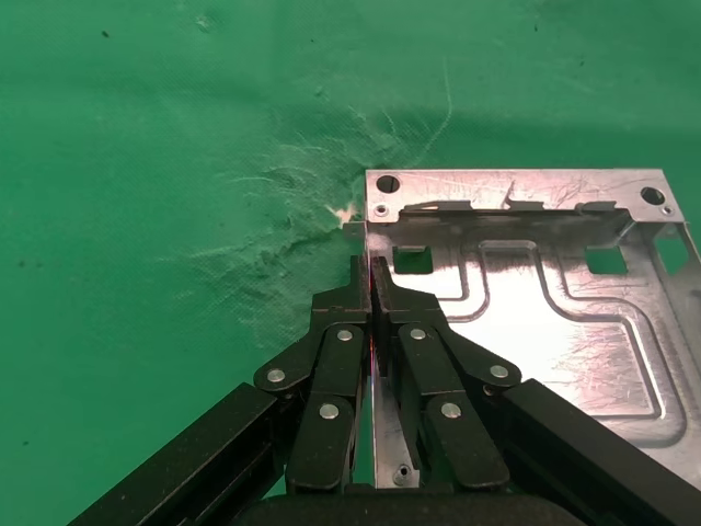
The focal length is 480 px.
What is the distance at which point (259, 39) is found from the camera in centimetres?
20.9

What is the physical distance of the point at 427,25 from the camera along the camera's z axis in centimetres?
21.7

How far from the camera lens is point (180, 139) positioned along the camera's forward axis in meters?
0.20

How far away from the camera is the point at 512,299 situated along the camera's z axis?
0.541 feet

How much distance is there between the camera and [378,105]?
8.11 inches

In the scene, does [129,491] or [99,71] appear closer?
[129,491]

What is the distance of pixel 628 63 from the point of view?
0.22 meters

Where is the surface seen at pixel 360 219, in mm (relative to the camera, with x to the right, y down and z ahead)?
(4, -18, 195)

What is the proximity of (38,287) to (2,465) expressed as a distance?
6.8 cm

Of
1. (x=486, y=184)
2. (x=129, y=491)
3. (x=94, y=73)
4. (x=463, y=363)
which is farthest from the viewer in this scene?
(x=94, y=73)

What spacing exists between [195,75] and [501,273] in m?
0.15

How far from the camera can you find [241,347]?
0.19 meters

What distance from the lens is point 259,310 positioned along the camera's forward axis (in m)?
0.19

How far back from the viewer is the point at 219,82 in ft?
0.68

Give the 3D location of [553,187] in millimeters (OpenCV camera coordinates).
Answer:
(72, -27, 171)

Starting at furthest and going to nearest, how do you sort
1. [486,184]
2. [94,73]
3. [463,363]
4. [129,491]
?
[94,73]
[486,184]
[463,363]
[129,491]

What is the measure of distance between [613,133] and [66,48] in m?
0.24

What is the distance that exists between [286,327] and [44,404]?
9.8 centimetres

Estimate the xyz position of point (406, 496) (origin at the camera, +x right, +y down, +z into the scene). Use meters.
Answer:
(0.008, 0.033, 0.067)

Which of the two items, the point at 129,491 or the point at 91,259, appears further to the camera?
the point at 91,259

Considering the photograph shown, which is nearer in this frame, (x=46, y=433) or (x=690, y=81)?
(x=46, y=433)

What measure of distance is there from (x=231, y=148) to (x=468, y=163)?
10.0 cm

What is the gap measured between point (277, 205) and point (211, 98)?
5.7 centimetres
